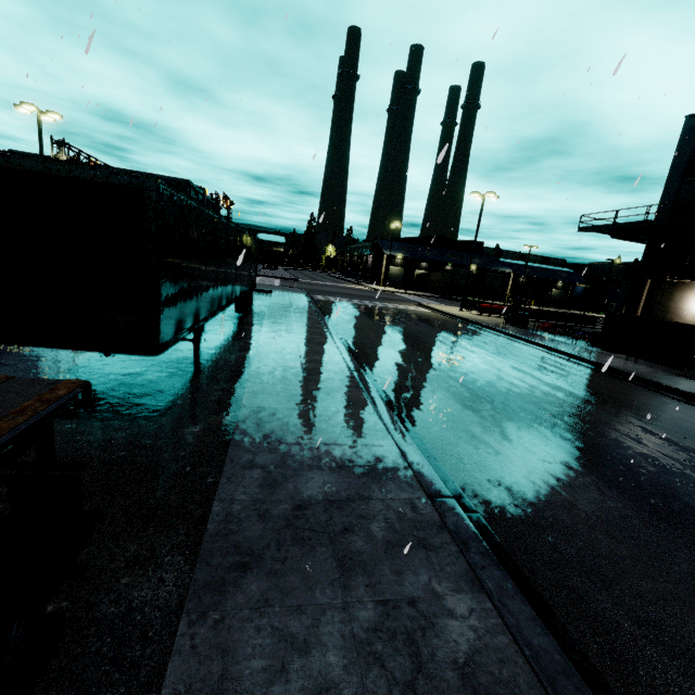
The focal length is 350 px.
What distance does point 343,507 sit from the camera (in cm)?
392

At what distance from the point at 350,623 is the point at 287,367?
6397 mm

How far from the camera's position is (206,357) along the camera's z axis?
10.1m

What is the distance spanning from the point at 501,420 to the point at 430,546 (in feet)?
16.5

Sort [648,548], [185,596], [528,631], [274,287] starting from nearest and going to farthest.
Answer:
1. [528,631]
2. [185,596]
3. [648,548]
4. [274,287]

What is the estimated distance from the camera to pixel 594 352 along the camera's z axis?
1788 cm

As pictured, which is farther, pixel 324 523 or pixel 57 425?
pixel 57 425

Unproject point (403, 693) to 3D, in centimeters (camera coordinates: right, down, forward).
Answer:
(36, 225, 226)

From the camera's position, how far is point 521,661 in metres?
2.55

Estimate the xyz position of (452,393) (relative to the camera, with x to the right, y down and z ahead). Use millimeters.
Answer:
(2775, 1222, 9203)

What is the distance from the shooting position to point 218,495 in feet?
12.6

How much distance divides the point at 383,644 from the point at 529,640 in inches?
45.5

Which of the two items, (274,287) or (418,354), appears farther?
(274,287)

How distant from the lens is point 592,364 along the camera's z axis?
15258 mm

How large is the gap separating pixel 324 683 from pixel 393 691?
46cm

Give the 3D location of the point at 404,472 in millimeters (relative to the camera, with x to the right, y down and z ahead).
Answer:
(782, 1720, 4766)

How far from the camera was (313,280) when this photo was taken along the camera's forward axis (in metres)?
54.1

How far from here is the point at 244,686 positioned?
86.0 inches

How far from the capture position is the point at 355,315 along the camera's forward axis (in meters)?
21.6

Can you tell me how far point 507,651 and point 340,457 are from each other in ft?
9.04

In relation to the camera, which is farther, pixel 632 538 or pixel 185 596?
pixel 632 538

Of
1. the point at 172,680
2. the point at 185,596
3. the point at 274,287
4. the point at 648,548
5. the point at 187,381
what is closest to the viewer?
the point at 172,680

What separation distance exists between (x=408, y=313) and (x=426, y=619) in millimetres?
24862
